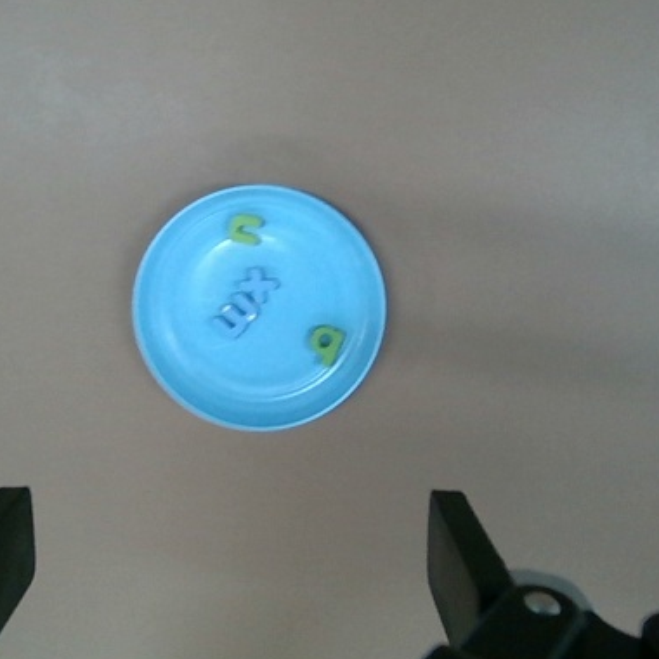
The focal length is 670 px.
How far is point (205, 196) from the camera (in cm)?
51.6
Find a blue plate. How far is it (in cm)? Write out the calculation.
Pixel: (260, 293)
Opposite edges: (134, 307), (385, 307)
Span in pixels = 385 - 134 = 251 px
Actual span ≈ 19.9 cm
Distance from the camera = focal length × actual span / span in pixels = 670 × 19.9 / 251 = 53.1 cm
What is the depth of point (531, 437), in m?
0.571
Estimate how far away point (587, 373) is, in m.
0.561
